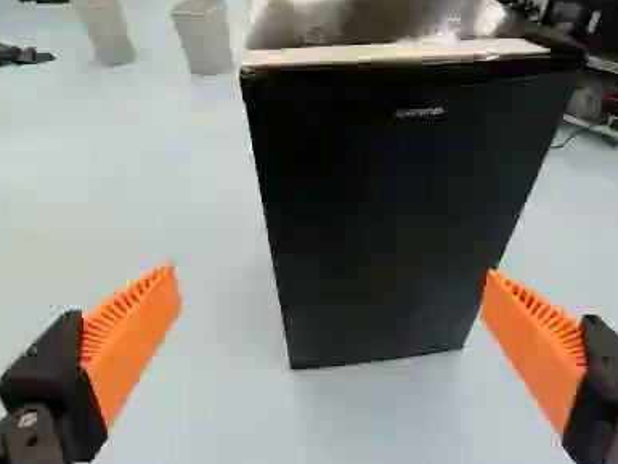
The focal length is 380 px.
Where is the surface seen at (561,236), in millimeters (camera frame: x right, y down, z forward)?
(871, 18, 1271)

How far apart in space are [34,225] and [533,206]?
182.1cm

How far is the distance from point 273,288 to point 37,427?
1.08m

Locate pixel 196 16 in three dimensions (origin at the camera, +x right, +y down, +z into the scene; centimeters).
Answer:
(-59.8, -114.5, 197.4)

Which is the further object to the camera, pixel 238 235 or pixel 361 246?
pixel 238 235

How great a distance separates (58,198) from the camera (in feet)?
5.03

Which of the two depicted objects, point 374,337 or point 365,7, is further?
point 374,337

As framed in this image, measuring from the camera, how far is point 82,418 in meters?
0.12

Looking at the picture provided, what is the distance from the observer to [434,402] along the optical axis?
937 mm

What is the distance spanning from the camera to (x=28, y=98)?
2185 mm

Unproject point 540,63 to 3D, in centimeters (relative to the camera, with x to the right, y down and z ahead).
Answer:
(31.2, -22.6, 47.5)

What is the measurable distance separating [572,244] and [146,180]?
1.60 metres

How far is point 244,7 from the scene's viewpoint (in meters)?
3.28

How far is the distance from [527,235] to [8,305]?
1.64 m

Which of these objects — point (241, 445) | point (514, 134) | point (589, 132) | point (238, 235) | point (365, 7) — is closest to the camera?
point (514, 134)

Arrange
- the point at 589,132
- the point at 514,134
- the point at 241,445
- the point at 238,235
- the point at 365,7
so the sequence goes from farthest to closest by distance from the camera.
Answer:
1. the point at 589,132
2. the point at 238,235
3. the point at 241,445
4. the point at 365,7
5. the point at 514,134

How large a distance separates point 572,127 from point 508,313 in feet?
6.76

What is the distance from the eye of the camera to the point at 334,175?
575mm

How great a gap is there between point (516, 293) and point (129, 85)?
2.50 metres

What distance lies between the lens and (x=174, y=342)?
107.6 centimetres

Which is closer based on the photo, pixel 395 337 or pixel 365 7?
pixel 365 7

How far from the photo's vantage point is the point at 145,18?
123.56 inches

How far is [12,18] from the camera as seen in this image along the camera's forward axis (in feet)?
11.07
